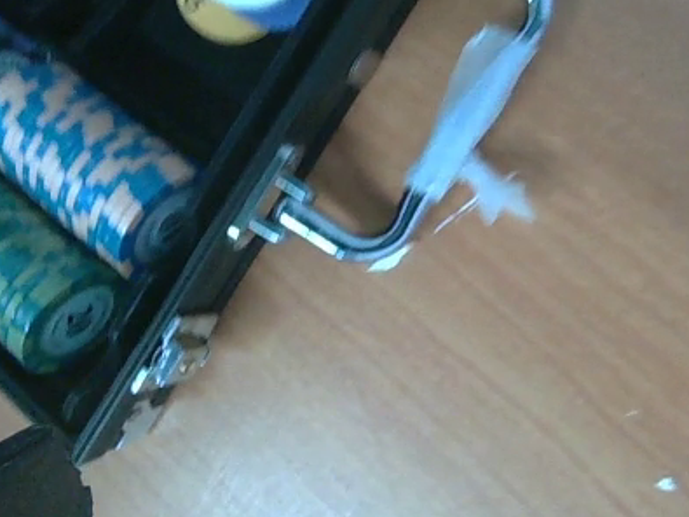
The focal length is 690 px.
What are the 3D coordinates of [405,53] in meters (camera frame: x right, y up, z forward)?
(0.019, 0.065, 0.213)

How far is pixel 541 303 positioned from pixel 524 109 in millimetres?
58

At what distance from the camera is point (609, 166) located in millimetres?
190

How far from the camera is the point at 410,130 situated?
21.1cm

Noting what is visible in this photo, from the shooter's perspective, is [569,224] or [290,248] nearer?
[569,224]

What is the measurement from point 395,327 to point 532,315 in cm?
4.2

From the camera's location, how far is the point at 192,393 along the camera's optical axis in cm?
23.9

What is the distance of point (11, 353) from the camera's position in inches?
9.06

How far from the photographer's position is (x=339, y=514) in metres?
0.218

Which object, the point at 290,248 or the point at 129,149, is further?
the point at 290,248

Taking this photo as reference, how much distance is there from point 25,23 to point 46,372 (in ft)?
0.393

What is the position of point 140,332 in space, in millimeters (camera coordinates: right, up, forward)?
(-61, -22, 212)

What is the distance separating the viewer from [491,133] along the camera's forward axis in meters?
0.203

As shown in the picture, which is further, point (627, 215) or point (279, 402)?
point (279, 402)

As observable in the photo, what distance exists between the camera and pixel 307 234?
201 millimetres

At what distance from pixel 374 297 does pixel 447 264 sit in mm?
26

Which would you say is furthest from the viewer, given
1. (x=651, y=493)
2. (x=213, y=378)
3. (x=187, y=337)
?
(x=213, y=378)

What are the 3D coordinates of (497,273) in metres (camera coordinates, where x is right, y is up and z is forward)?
(0.046, -0.004, 0.202)

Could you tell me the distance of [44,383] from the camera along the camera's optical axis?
226mm

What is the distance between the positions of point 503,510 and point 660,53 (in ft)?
0.457

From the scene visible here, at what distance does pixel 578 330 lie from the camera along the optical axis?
0.193 meters

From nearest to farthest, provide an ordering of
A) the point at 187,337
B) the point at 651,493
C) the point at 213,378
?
the point at 651,493, the point at 187,337, the point at 213,378
